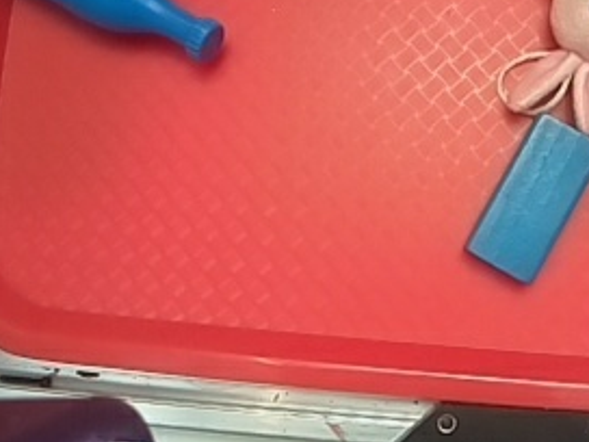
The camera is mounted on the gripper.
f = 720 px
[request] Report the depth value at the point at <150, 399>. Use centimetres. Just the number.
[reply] 34.0
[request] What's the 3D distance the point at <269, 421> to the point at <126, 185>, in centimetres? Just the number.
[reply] 12.6
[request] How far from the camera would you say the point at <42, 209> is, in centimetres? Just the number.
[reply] 34.9
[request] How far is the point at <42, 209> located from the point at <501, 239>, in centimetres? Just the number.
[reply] 21.1
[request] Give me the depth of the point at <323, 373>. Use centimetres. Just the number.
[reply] 31.0
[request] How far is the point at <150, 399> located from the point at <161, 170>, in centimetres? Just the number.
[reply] 10.5
